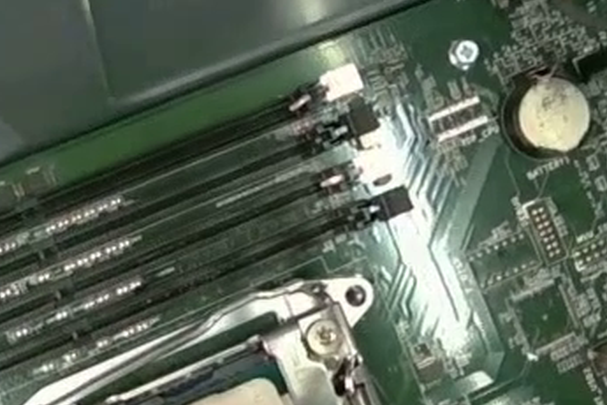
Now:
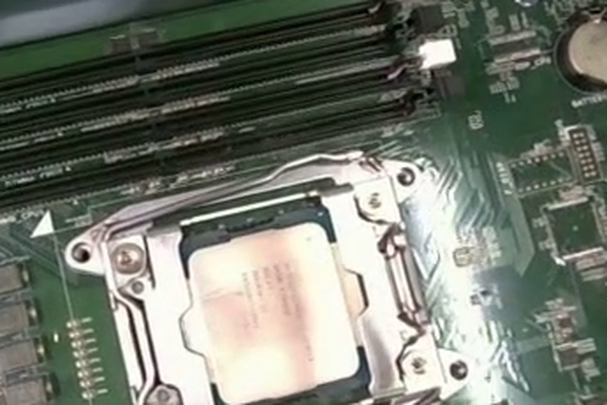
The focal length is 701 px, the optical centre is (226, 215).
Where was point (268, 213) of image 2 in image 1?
[206, 369]
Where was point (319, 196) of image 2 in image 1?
[261, 341]
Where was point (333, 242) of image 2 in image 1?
[284, 393]
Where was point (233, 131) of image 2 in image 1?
[151, 276]
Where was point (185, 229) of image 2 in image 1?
out of view
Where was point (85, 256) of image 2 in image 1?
out of view
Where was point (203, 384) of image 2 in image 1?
out of view
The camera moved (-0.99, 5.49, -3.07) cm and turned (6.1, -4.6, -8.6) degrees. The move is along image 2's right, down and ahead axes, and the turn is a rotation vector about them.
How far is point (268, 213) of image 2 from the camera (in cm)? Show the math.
In image 1: (206, 369)
Lens distortion: small
Without the rotation = (206, 369) rotated by (-6.1, 4.6, 8.6) degrees = (233, 448)
Disparity in y = 448 − 213 = 235 px
Pixels from centre = 448 − 215 = 233 px
Depth = (focal length × move down − pixels from centre × move ahead) ÷ disparity = (701 × 5.49 − 233 × (-3.07)) ÷ 235 = (3848.49 − (-715.31)) ÷ 235 = 4563.8 ÷ 235 = 19.4 cm
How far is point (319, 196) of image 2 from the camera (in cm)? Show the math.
In image 1: (261, 341)
Lens distortion: small
Without the rotation = (261, 341) rotated by (-6.1, 4.6, 8.6) degrees = (294, 429)
Disparity in y = 429 − 196 = 233 px
Pixels from centre = 429 − 215 = 214 px
Depth = (focal length × move down − pixels from centre × move ahead) ÷ disparity = (701 × 5.49 − 214 × (-3.07)) ÷ 233 = (3848.49 − (-656.98)) ÷ 233 = 4505.47 ÷ 233 = 19.3 cm
